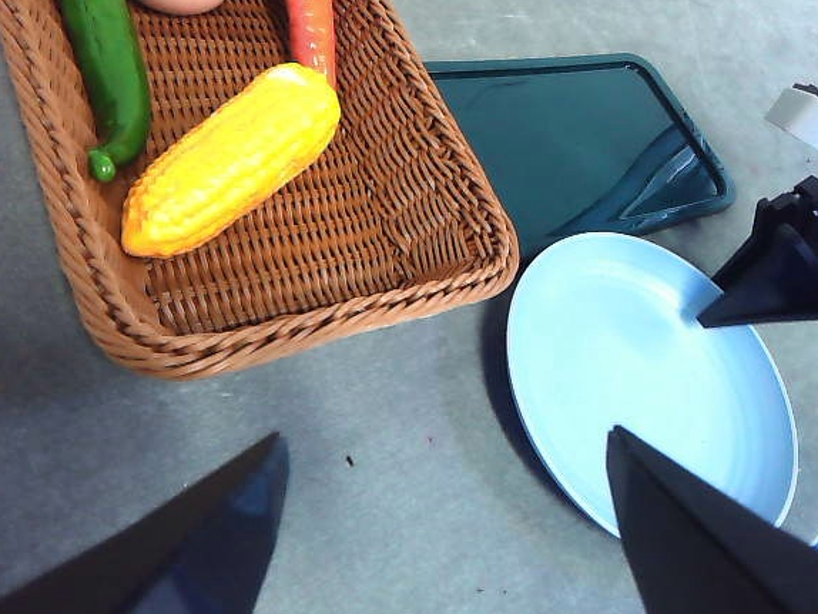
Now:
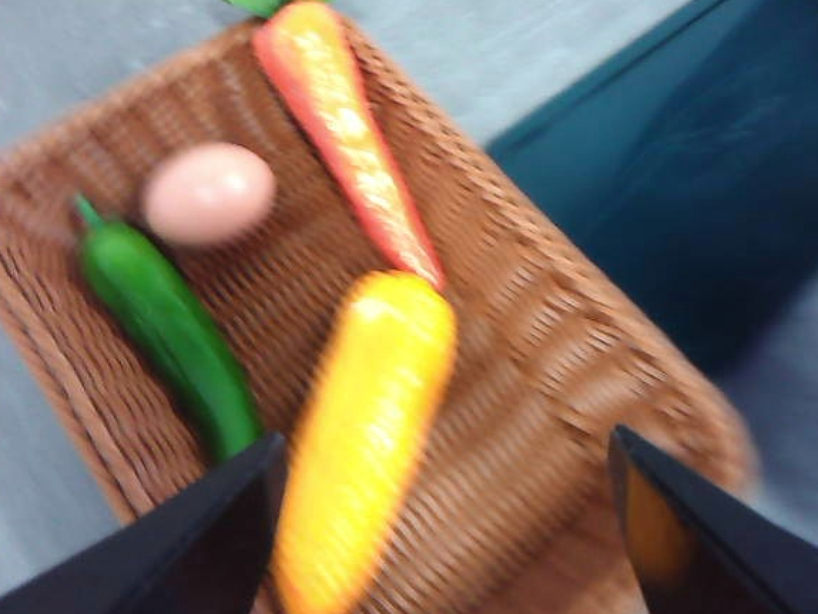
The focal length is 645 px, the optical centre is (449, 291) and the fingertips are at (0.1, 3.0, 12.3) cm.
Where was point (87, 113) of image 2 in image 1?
out of view
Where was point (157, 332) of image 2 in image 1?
[93, 21]
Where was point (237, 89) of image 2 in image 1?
out of view
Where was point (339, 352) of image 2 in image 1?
[245, 88]
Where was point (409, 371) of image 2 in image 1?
[300, 110]
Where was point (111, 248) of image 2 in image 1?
out of view
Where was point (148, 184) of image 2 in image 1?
out of view
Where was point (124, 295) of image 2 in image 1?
out of view
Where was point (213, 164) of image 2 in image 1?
out of view
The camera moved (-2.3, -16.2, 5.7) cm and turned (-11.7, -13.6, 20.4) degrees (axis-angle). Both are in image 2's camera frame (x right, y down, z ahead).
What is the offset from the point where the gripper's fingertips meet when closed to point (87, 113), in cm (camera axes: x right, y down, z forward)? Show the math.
Match in image 1: out of view, so can't triangulate
Estimated depth ≈ 29.2 cm
Right of the camera ≈ -16.2 cm
Down from the camera ≈ -8.0 cm
From the fingertips = (right, down, depth) - fingertips = (-16.2, -8.0, 29.2) - (0.1, 3.0, 12.3) = (-16.3, -11.0, 16.9) cm
Is that point where the fingertips would close? no
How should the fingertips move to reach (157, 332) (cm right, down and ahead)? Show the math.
Match in image 1: (93, 21)
Lens distortion: small
Without the rotation = (93, 21) rotated by (11.7, 13.6, -20.4) degrees = (160, 12)
Parallax in y = 12 - 332 = -320 px
Pixels from centre = 12 - 291 = -279 px
Depth = (focal length * move down - pixels from centre * move ahead) / parallax = (645 * (-16.2) - (-279) * 5.7) / (-320) = (-10449 - (-1590.3)) / (-320) = -8858.7 / (-320) = 27.7 cm
Right of the camera = (x - centre x) * depth / focal length = (157 - 449) * 27.7 / 645 = -12.5 cm
Down from the camera = (y - centre y) * depth / focal length = (332 - 291) * 27.7 / 645 = 1.8 cm
From the fingertips = (right, down, depth) - fingertips = (-12.5, 1.8, 27.7) - (0.1, 3.0, 12.3) = (-12.6, -1.2, 15.4) cm
Is that point where the fingertips would close? no
